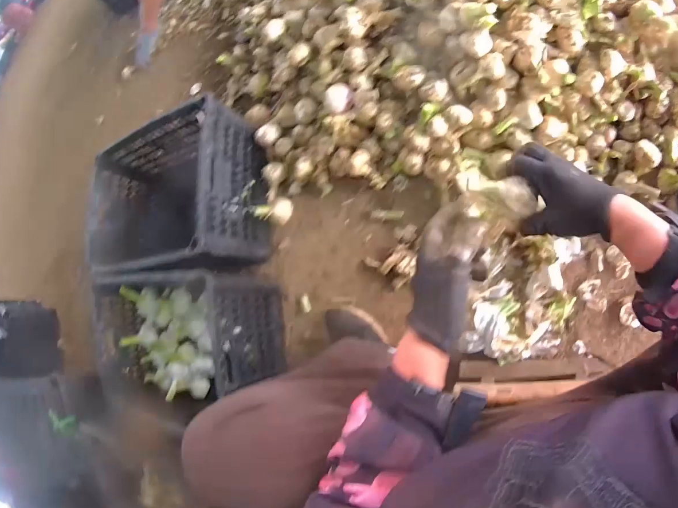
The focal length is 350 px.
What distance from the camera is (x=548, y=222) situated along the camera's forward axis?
1.021 ft

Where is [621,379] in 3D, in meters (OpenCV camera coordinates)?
(0.311, 0.155, 0.290)

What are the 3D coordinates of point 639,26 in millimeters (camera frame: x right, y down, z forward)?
(517, -434, 368)

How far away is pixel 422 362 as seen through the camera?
315 millimetres

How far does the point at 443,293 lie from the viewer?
0.317 metres

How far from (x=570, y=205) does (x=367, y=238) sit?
438 millimetres

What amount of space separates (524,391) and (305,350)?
45.7 centimetres

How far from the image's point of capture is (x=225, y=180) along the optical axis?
25.37 inches

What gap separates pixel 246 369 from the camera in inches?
24.98

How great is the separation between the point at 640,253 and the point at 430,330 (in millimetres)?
227

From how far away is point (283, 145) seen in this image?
29.01 inches

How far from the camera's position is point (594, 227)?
0.284 metres

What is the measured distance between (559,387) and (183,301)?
0.804 meters

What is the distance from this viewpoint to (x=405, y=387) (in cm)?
31.0

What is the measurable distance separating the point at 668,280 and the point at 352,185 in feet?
1.907

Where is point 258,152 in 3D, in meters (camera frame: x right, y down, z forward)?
(-0.187, -0.216, 0.747)

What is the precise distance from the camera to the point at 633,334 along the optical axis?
0.510 metres

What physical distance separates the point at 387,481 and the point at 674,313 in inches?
12.71
